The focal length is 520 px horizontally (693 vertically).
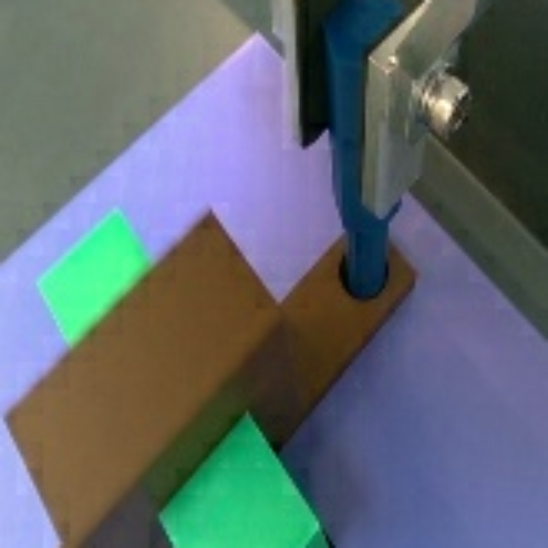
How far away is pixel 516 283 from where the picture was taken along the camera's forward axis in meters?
0.26

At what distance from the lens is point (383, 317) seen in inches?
7.75

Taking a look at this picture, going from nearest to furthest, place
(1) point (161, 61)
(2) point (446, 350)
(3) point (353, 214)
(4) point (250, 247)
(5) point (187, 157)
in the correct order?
(3) point (353, 214)
(2) point (446, 350)
(4) point (250, 247)
(5) point (187, 157)
(1) point (161, 61)

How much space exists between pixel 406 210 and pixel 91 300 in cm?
12.8

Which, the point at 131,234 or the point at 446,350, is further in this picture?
the point at 446,350

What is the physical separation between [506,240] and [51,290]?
0.22 meters

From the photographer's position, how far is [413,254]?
211 millimetres

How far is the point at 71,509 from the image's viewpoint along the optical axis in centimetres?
11.7

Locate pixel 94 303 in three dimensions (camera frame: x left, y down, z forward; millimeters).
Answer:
(53, 7, 162)

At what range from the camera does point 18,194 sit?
322 mm

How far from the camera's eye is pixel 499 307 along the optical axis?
0.20 metres

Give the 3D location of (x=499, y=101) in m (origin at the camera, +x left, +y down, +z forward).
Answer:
(-0.113, -0.065, 0.247)

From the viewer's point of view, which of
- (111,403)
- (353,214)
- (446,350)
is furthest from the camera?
(446,350)

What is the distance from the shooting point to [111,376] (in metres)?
0.13

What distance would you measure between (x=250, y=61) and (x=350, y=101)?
0.468 feet

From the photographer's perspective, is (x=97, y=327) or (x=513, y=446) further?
(x=513, y=446)

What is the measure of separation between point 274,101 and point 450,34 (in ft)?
0.50

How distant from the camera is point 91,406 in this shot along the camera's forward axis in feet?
0.41

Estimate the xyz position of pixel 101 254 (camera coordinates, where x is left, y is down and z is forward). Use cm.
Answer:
(5.4, -0.5, 16.8)

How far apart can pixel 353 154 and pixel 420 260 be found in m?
0.08

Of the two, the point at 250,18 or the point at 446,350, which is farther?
the point at 250,18

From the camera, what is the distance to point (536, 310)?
250mm

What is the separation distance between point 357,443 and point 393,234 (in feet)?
0.22
